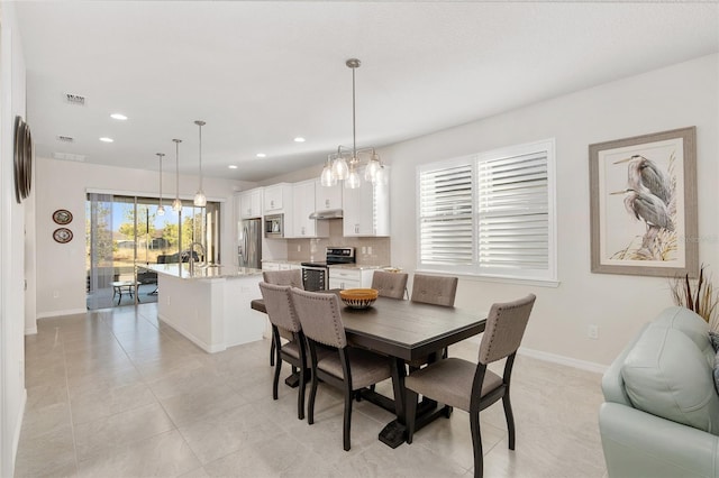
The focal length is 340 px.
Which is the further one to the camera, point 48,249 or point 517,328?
point 48,249

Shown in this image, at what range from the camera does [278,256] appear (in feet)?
24.3

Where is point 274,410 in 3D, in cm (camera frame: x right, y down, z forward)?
(-63, 128, 257)

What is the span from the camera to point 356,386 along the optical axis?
2115 millimetres

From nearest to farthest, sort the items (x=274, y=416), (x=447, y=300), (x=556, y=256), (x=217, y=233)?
(x=274, y=416) < (x=447, y=300) < (x=556, y=256) < (x=217, y=233)

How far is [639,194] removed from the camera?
299 centimetres

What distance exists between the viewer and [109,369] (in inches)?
133

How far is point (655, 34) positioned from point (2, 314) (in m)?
4.23

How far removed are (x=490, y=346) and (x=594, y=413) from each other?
143 centimetres

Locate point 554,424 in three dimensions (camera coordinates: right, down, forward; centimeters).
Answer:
(132, 126, 234)

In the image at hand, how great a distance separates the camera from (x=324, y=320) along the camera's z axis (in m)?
2.08

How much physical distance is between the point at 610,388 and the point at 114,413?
3116 millimetres

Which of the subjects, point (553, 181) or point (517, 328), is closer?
point (517, 328)

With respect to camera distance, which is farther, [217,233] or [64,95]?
[217,233]

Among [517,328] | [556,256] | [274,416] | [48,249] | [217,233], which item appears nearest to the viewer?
[517,328]

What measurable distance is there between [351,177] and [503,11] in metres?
1.47

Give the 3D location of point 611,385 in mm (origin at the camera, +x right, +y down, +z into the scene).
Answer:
(1034, 601, 1413)

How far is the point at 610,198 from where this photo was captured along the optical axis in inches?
124

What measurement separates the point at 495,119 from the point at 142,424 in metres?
4.33

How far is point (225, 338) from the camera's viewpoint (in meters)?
4.00

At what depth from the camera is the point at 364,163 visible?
5516 millimetres

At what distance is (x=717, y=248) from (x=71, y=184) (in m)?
8.39

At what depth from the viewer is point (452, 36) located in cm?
238
